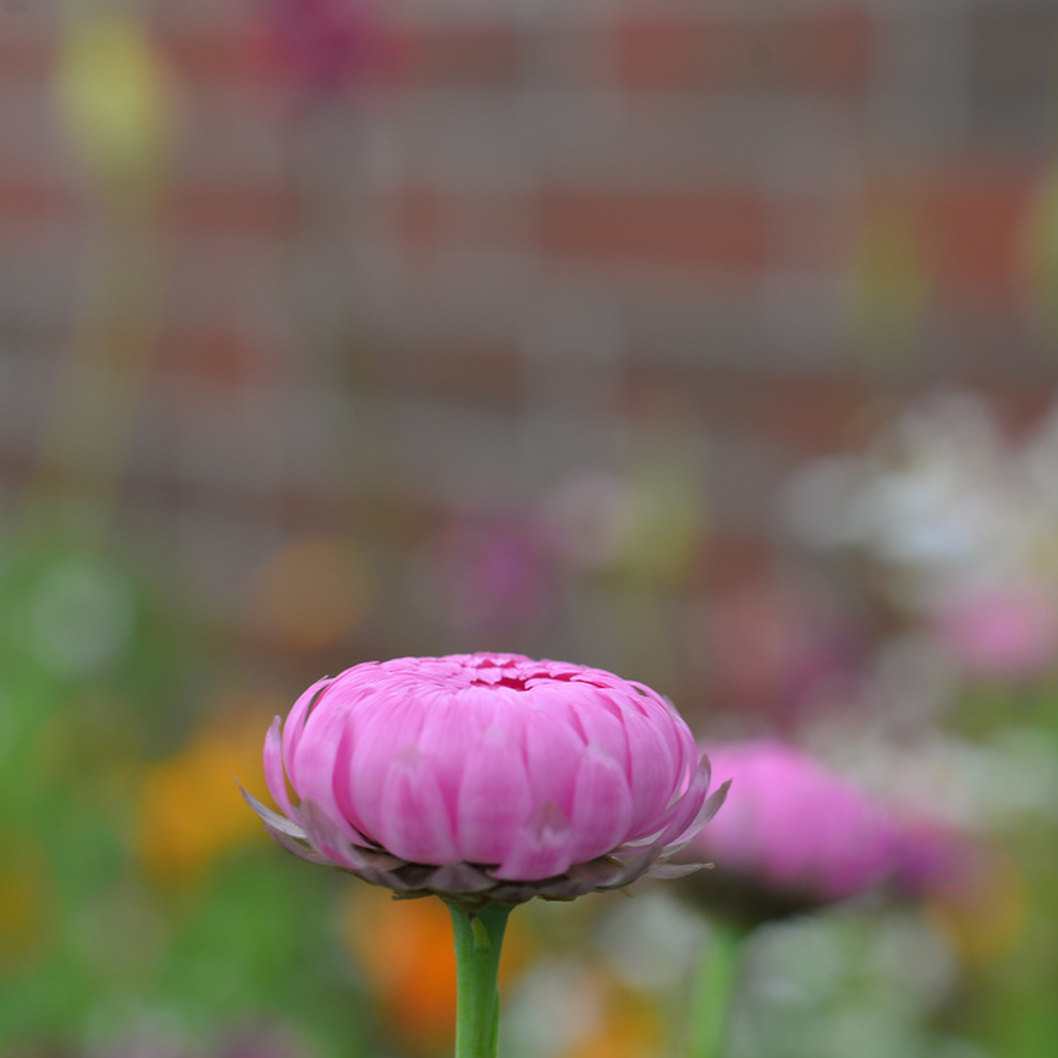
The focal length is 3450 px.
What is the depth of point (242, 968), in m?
2.493
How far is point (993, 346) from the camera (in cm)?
276.7
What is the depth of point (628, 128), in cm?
300.0
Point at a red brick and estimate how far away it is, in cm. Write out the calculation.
Position in the image: (657, 226)
Endpoints: (533, 222), (770, 233)
Span in the image = √((770 - 533)² + (233 - 222)²) = 237 px
Actual span ≈ 20.5 cm
Depth = focal length × actual span / span in the image = 3450 × 20.5 / 237 = 298.4 cm
